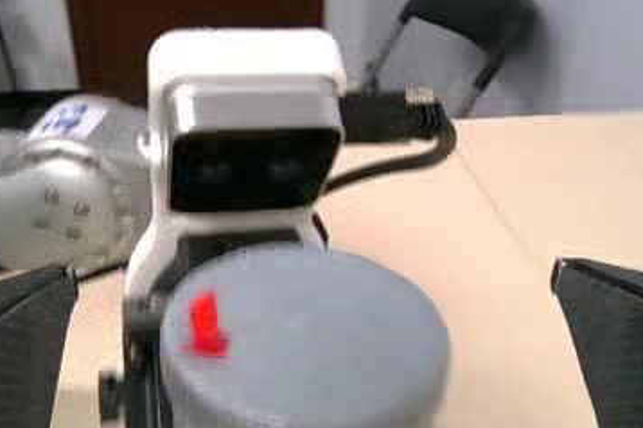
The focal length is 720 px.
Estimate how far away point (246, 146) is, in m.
0.17
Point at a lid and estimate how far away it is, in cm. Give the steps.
Pixel: (297, 347)
Edge pixels: (160, 347), (448, 347)
Size in the image = 448 - 160 = 288 px
Real size ≈ 4.0 cm
Depth = focal length · real size / size in the image = 720 · 4.0 / 288 = 10.0 cm
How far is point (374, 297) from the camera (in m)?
0.10
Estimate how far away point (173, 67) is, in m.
0.16
